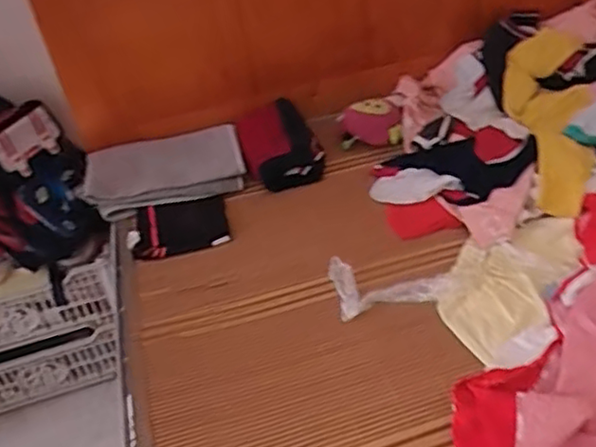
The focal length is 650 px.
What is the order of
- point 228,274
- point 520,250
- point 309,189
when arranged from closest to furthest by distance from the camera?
point 520,250
point 228,274
point 309,189

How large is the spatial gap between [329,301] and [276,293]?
0.362 feet

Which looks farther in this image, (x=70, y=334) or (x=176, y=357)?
(x=70, y=334)

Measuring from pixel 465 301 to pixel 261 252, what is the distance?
43.7 cm

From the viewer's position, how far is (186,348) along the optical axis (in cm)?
114.4

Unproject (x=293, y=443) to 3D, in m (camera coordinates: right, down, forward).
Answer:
(-0.006, 0.321, 0.938)

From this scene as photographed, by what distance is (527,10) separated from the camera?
171.5cm

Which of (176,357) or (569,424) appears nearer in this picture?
(569,424)

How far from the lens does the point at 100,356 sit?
1.726 meters

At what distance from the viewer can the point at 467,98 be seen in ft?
5.249

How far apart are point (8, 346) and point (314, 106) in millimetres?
970

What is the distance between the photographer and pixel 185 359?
3.682 feet

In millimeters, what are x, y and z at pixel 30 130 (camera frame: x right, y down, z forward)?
(-614, -215, 1571)

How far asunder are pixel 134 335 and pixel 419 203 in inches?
24.29

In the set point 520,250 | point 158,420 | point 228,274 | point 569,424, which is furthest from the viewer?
point 228,274

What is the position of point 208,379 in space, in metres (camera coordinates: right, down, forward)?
(-0.145, 0.257, 1.078)

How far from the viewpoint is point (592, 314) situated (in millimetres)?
937

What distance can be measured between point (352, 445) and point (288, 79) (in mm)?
1015

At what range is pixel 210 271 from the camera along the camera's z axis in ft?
4.254

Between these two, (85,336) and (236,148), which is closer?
(236,148)

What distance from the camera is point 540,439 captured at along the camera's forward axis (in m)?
0.765

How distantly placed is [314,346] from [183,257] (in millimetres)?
389

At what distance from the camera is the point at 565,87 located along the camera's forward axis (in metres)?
1.504
